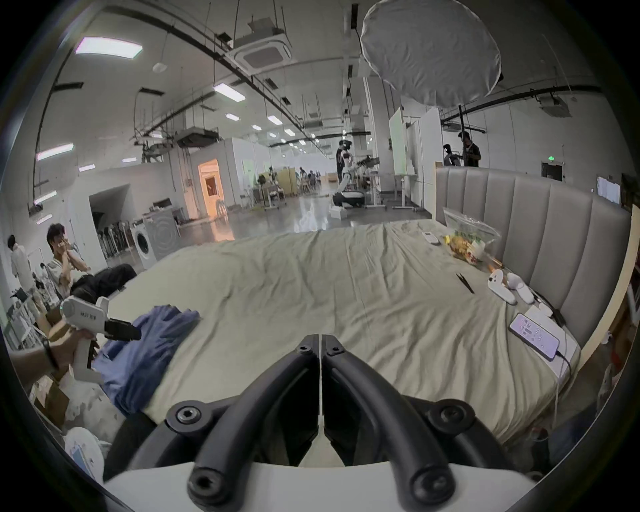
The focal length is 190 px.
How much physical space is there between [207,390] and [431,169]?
3.475m

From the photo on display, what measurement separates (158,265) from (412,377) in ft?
4.958

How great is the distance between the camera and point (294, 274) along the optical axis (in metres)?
0.676

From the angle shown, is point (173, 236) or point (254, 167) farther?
point (254, 167)

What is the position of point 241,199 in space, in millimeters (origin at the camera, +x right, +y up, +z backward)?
(-2921, 2088, -6439)

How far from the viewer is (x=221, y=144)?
5.704 meters

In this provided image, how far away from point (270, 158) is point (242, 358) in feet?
25.286

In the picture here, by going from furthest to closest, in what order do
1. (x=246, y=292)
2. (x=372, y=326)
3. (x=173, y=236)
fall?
(x=173, y=236) > (x=246, y=292) > (x=372, y=326)

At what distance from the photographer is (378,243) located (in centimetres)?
85.2

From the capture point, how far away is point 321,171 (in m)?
6.643

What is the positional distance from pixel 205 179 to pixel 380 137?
6608mm

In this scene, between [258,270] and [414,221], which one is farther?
[414,221]

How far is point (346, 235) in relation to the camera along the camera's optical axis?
39.47 inches

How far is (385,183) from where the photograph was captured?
16.789 feet

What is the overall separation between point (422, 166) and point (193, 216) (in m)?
7.733

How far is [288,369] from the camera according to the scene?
2.91 inches

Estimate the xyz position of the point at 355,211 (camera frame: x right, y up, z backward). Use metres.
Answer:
(0.721, 0.925, -3.806)

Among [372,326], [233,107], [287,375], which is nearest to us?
[287,375]

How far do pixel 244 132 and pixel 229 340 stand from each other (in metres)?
8.197

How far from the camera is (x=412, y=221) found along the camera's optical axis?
1.100m

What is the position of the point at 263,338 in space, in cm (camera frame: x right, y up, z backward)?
(-13.5, -19.6, -40.9)

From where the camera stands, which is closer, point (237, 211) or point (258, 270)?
point (258, 270)

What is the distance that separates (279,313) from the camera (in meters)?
0.490
